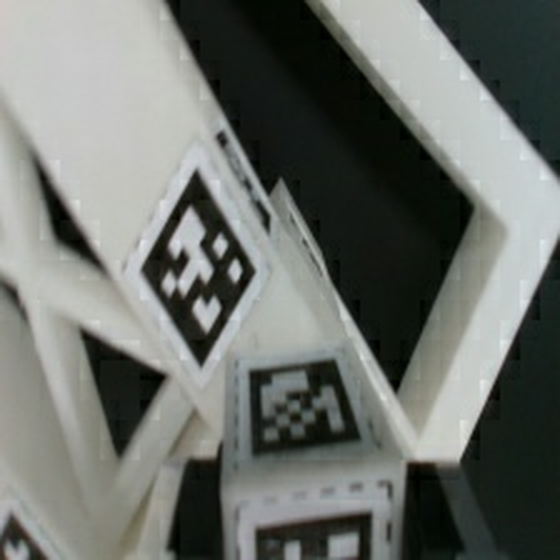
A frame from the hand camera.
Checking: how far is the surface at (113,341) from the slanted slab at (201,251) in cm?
Best guess: 3.1cm.

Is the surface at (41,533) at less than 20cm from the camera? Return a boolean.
True

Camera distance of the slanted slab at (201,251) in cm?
It's 9.4cm away.

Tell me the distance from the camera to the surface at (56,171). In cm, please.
It's about 9.0cm away.

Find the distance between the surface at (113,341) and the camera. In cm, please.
10.5cm, roughly.

